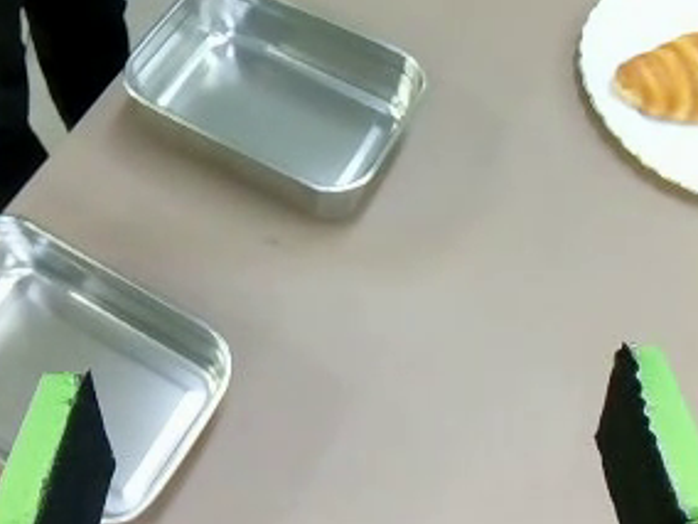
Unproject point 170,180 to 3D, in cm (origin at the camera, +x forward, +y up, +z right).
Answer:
(59.7, 5.4, -12.1)

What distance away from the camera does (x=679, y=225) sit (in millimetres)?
616

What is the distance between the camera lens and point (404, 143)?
0.63 m

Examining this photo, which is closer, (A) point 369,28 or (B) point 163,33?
(B) point 163,33

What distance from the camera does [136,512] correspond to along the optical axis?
0.47m

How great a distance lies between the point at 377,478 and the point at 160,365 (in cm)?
14.6

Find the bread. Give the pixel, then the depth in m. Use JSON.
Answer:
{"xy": [691, 75], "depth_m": 0.631}

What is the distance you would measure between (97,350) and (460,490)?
0.776 ft

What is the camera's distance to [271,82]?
638 millimetres

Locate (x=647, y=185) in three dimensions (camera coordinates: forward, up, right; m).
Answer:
(0.628, 0.052, 0.219)

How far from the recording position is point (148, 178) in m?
0.60

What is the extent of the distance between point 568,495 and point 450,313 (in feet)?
0.45

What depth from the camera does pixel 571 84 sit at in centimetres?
66.5

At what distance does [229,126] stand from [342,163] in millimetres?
84

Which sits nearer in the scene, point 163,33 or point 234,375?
point 234,375

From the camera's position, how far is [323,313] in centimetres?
56.5

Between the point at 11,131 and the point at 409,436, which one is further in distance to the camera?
the point at 11,131

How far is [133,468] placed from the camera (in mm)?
508
